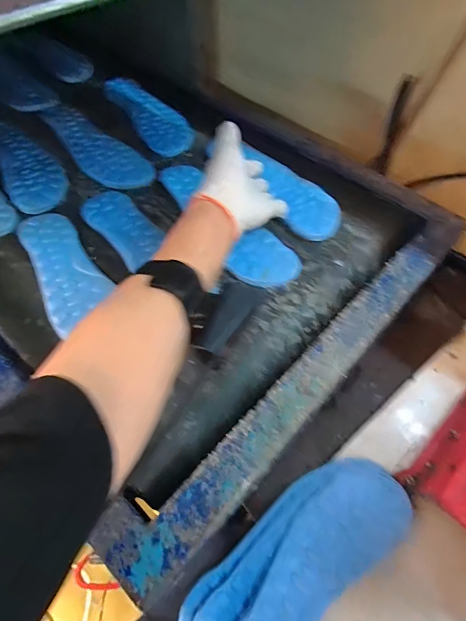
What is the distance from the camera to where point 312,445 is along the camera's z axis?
1.605 ft

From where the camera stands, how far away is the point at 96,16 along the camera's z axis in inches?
27.26

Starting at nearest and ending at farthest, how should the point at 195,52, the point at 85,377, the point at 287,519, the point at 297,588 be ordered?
the point at 85,377
the point at 297,588
the point at 287,519
the point at 195,52

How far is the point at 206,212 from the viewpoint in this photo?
0.361 meters

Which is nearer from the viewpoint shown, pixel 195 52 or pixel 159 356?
pixel 159 356

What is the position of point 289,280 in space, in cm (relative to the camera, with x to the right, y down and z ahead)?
(7.1, -3.8, 48.3)

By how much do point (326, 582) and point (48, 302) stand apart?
418 millimetres

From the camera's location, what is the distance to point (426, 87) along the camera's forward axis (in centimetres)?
48.1

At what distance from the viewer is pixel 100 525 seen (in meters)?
0.324

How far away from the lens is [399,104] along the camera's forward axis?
508 mm

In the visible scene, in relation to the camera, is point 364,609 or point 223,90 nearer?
point 364,609

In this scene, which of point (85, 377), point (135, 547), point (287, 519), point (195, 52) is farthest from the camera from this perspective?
point (195, 52)

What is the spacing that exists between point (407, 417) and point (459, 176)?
1.133ft

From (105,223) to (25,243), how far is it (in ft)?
0.343

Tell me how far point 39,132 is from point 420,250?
625 millimetres

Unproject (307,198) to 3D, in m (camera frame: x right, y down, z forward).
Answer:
(0.106, -0.160, 0.547)

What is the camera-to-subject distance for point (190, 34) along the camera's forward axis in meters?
0.656

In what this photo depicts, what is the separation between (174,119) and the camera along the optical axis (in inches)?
26.18

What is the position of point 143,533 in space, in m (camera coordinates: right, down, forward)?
(-0.075, 0.189, 0.325)

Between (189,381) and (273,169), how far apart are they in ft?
1.147

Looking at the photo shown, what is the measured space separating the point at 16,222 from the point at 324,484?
52.1cm

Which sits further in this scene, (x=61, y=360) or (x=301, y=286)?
(x=301, y=286)

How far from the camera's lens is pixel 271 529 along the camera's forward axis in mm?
407
